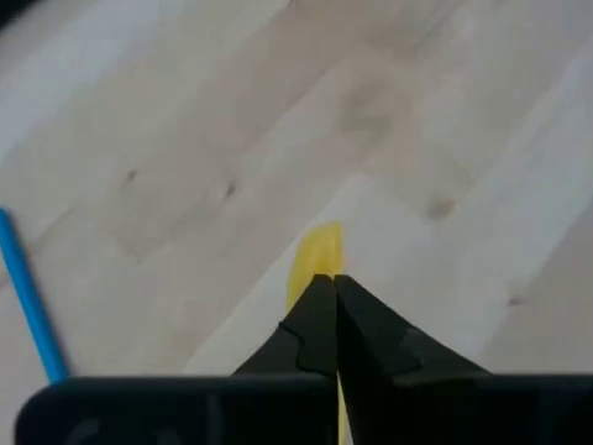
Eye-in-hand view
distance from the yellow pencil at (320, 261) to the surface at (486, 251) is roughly 7.6 cm
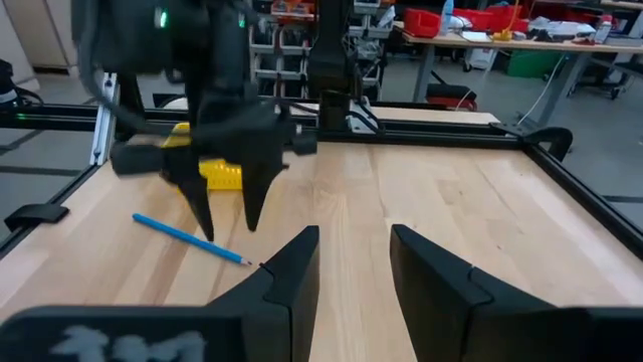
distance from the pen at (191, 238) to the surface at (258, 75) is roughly 196.6 cm
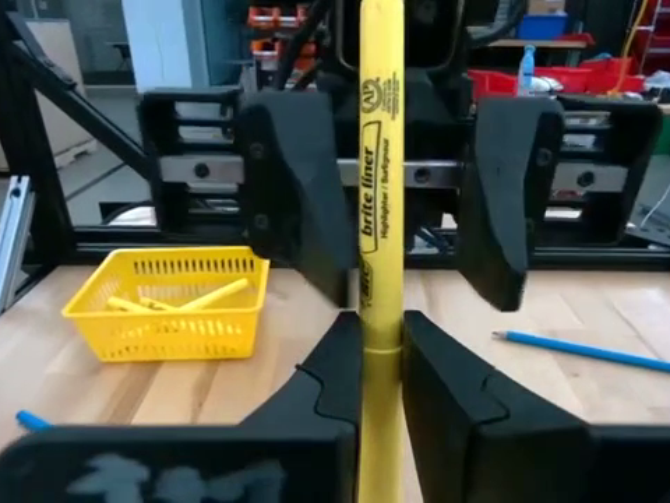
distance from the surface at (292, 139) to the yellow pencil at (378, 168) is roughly 5.1 cm
